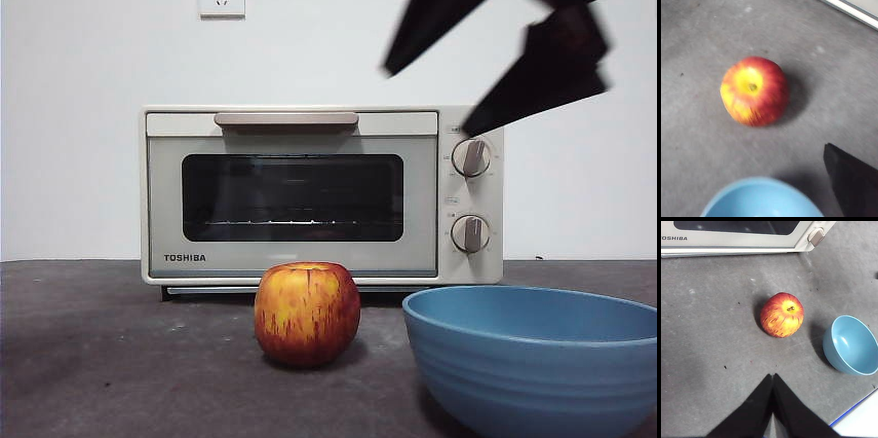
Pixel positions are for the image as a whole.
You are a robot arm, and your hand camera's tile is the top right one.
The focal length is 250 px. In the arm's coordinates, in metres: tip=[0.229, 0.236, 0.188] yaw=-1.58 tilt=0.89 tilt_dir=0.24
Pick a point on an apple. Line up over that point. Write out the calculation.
Apple: at (755, 91)
Spot straight below the gripper: (774, 183)
Offset right in the image ≈ -0.013 m
Offset up in the image ≈ 0.085 m
Image right, in the arm's axes = (cos(yaw), sin(yaw)) = (cos(-1.58), sin(-1.58)) = (-0.009, -1.000)
Image up, in the arm's axes = (-sin(yaw), cos(yaw)) = (1.000, -0.009)
Move = offset right × image right + offset up × image up = -0.013 × (-0.009, -1.000) + 0.085 × (1.000, -0.009) = (0.085, 0.012) m
Goal = tip + move = (0.229, 0.236) + (0.085, 0.012) = (0.314, 0.248) m
Distance to move = √(0.085² + 0.012²) = 0.086 m
Lined up already (within 0.02 m)? 0.086 ≥ 0.02, so no
